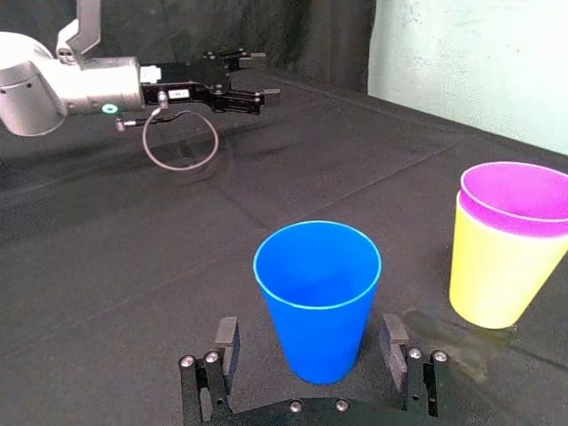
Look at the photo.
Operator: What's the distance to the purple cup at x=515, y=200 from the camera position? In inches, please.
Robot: Roughly 8.7 inches
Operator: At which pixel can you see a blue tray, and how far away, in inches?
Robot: Not found
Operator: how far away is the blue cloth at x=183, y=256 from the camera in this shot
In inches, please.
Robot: Blue cloth not visible
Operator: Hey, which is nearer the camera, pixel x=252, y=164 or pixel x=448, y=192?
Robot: Pixel x=448, y=192
